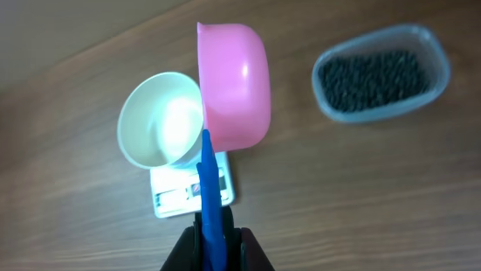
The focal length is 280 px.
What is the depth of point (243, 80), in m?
0.127
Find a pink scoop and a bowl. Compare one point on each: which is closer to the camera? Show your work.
Pink scoop: at (231, 51), depth ≈ 13.0 cm
Bowl: at (411, 38), depth ≈ 38.8 cm
Comparison: 13.0 < 38.8
Closer: pink scoop
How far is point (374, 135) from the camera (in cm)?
43.1
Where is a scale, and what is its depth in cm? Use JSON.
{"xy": [175, 182], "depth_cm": 51.7}
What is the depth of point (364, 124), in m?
0.440
